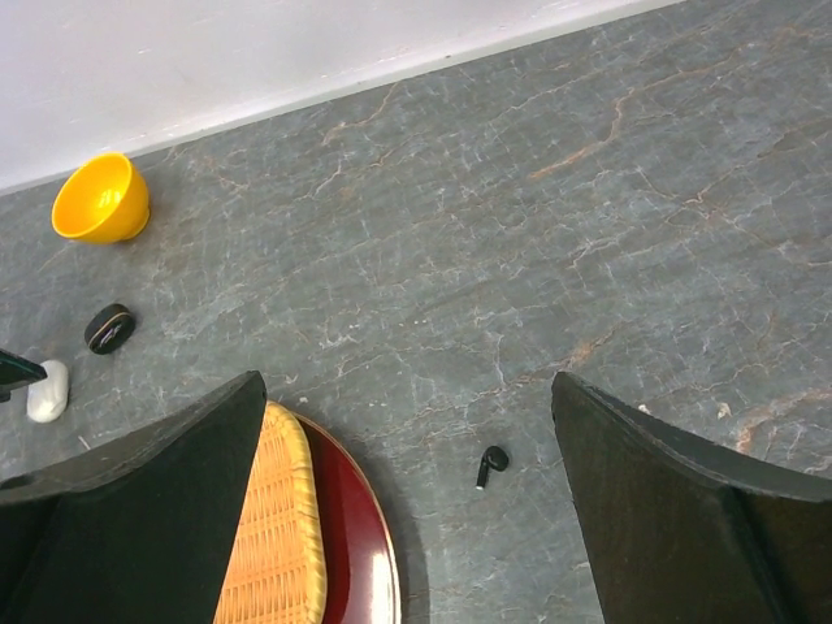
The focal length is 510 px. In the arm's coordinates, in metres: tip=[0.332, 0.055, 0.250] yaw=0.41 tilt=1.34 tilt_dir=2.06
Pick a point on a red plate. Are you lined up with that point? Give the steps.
Red plate: pixel (362, 575)
Where the gripper would land if it went straight down: (525, 487)
Offset right in the image ~ -0.117 m
Offset up in the image ~ -0.054 m
Image right, in the arm's axes = (cos(yaw), sin(yaw)) = (cos(0.41), sin(0.41)) = (0.917, 0.399)
Image up, in the arm's axes = (-sin(yaw), cos(yaw)) = (-0.399, 0.917)
Move = offset right * image right + offset up * image up = -0.117 * (0.917, 0.399) + (-0.054) * (-0.399, 0.917) = (-0.086, -0.096) m
Goal = tip + move = (0.332, 0.055) + (-0.086, -0.096) = (0.246, -0.041) m
Distance to move = sqrt((-0.086)**2 + (-0.096)**2) = 0.129 m
Lined up (within 0.02 m)? 0.129 >= 0.02, so no
